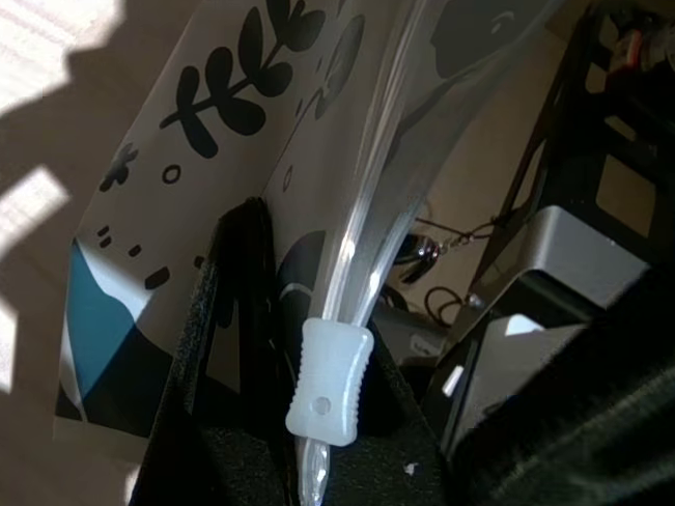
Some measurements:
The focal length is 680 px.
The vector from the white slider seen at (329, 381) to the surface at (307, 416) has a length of 0.2 inches.
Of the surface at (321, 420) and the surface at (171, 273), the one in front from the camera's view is the surface at (321, 420).
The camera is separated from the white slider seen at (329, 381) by 3.1 inches.
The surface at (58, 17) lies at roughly 9.4 inches from the camera.
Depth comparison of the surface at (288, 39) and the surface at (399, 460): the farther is the surface at (288, 39).
